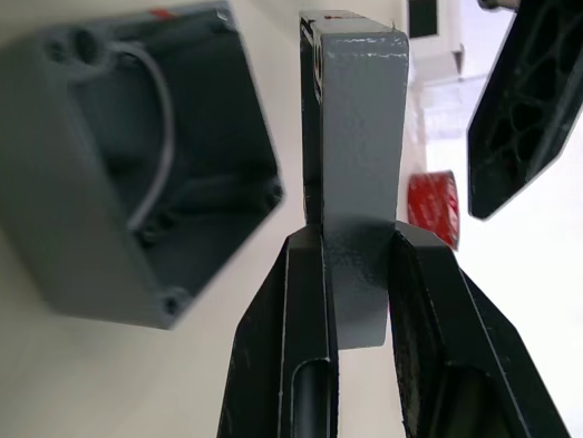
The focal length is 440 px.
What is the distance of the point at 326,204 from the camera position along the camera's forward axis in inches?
3.51

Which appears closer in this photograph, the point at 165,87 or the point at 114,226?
the point at 114,226

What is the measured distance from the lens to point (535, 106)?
0.435 ft

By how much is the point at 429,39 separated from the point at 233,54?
0.530m

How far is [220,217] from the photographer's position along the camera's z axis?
15.8cm

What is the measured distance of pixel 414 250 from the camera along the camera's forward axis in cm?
8.3

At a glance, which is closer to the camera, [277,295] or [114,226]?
[277,295]

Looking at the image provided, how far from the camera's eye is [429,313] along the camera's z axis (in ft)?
0.219

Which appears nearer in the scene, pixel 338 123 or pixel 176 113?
pixel 338 123

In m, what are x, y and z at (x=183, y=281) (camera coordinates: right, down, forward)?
(-0.031, 0.018, 0.125)

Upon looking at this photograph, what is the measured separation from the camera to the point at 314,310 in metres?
0.067

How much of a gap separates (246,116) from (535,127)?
0.309 feet

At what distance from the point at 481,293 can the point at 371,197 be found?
1.12 inches

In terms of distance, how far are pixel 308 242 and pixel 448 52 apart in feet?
1.921

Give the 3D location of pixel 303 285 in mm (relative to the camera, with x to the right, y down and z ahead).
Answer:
(2, 11, 73)

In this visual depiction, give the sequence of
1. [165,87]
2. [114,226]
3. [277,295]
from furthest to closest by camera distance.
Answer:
[165,87] > [114,226] > [277,295]

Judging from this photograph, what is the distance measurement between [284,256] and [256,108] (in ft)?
0.279

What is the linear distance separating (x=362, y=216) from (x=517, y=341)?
0.037m

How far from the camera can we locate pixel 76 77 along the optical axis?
0.287 ft

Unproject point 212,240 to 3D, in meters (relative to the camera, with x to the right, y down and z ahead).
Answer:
(-0.027, 0.007, 0.147)

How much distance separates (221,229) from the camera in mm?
153

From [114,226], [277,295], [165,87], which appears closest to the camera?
[277,295]

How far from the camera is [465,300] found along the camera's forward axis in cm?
6.8
